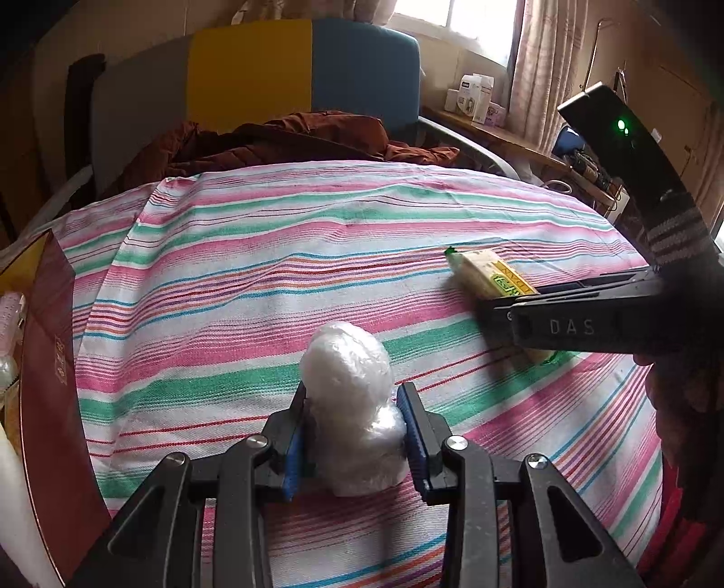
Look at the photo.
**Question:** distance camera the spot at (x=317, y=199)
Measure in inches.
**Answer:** Approx. 9.6 in.

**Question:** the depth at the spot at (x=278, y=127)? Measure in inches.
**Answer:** Approx. 15.1 in.

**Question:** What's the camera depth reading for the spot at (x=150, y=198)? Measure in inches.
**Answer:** Approx. 9.0 in.

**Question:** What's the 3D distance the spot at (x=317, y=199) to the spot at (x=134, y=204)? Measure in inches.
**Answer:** Approx. 8.9 in.

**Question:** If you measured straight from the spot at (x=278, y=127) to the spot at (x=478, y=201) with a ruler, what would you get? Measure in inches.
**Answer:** Approx. 13.7 in.

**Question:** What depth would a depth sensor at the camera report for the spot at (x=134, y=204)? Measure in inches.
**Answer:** Approx. 9.0 in.

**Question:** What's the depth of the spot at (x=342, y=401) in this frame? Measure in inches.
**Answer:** Approx. 3.5 in.

